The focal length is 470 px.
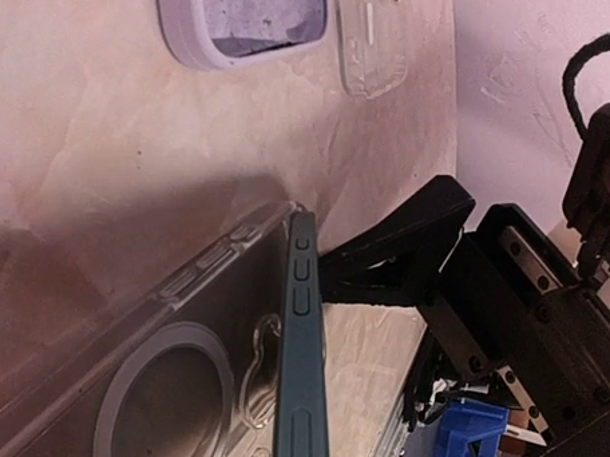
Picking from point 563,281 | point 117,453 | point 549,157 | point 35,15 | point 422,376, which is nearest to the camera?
point 35,15

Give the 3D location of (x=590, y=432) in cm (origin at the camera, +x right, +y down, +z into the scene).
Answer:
(9.1, 6.3, 12.1)

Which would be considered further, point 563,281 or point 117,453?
point 563,281

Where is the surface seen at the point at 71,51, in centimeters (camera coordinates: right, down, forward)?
(-4.3, -3.4, 7.7)

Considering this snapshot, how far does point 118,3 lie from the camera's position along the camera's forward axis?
8.5cm

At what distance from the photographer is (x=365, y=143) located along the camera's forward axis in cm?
23.3

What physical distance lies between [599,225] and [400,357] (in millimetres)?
259

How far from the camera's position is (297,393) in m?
0.09

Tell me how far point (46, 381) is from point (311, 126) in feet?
0.42

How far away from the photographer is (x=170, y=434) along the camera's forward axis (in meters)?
0.11

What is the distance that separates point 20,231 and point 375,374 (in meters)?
0.27

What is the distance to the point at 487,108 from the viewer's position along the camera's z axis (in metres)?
0.55

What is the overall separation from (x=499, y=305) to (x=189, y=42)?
15.9 centimetres

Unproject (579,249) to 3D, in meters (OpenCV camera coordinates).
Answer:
(0.109, 0.007, 0.165)

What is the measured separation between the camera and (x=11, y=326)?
0.236 feet

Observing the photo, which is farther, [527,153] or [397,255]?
[527,153]

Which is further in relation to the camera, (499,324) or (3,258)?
(499,324)

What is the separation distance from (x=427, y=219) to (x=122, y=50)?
133mm

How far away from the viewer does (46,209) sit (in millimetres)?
78

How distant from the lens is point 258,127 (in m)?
0.14

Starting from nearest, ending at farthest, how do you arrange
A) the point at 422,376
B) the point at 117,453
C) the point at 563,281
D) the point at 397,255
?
the point at 117,453 → the point at 563,281 → the point at 397,255 → the point at 422,376

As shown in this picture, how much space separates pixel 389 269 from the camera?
0.21 meters
